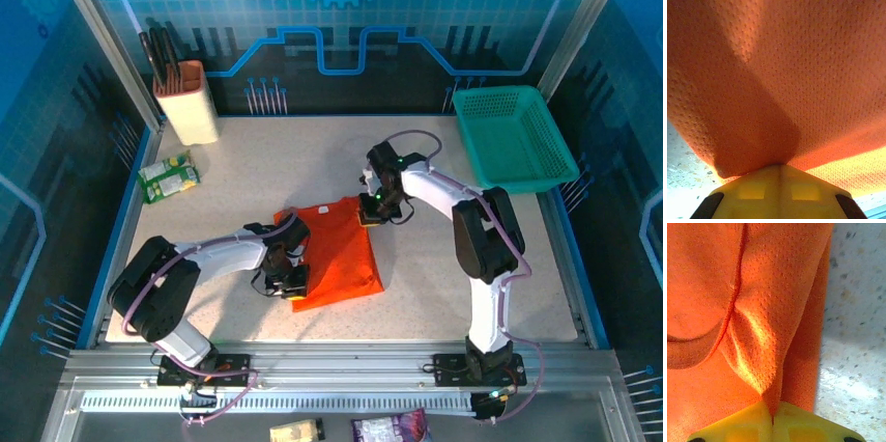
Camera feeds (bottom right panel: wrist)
**Question:** What move in the plane at right angles to the fingers makes the tool tip face the shirt at (x=689, y=299) head-on?
**Answer:** It needs 4.8 centimetres to the left and 3.1 centimetres up.

**Question:** In this picture, how far from the camera is the shirt at (x=689, y=299)?
**Answer:** Around 12.9 centimetres.

